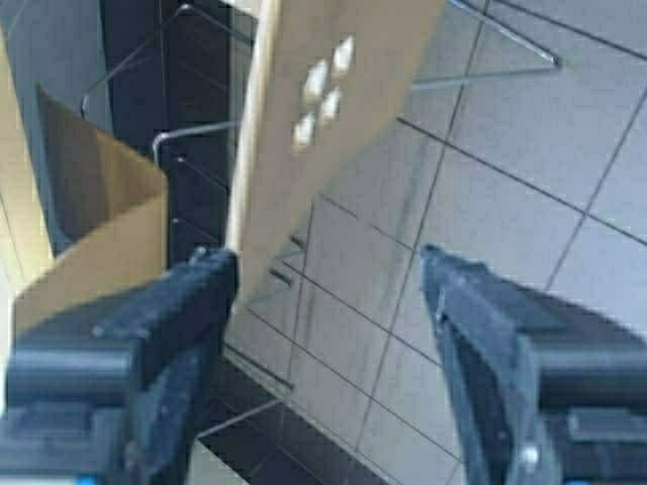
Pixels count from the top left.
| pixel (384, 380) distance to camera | 1.77 meters |
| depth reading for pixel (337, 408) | 1.96 meters |
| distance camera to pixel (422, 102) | 1.28 meters |
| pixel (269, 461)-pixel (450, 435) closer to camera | pixel (450, 435) |
